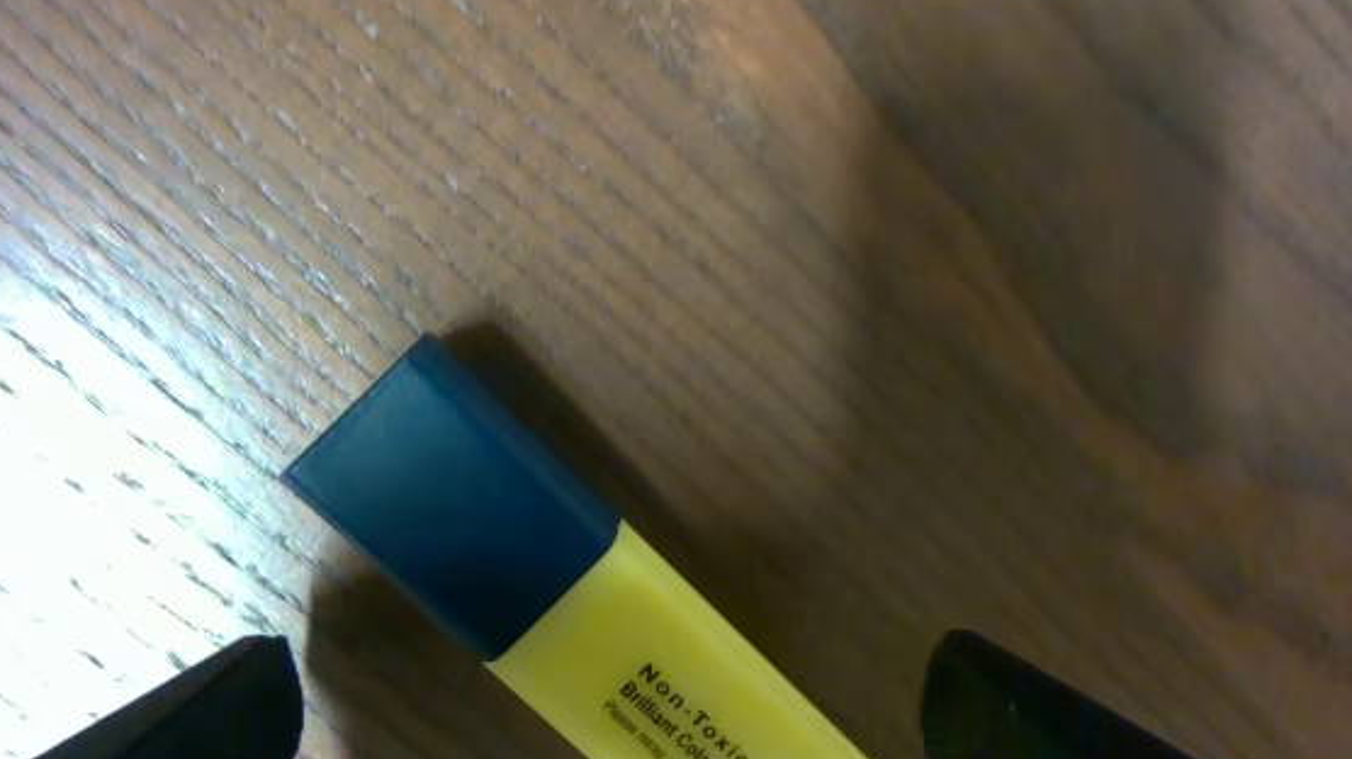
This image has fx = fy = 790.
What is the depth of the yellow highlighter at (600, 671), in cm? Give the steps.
Actual span: about 2.4 cm
Endpoints: (551, 724), (686, 583)
Span in the image = sqrt((686 - 551)^2 + (724 - 583)^2) = 195 px
Distance = focal length * actual span / span in the image = 790 * 2.4 / 195 = 9.7 cm
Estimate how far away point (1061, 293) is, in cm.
12.0
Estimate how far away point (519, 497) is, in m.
0.091
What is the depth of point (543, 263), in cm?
10.6
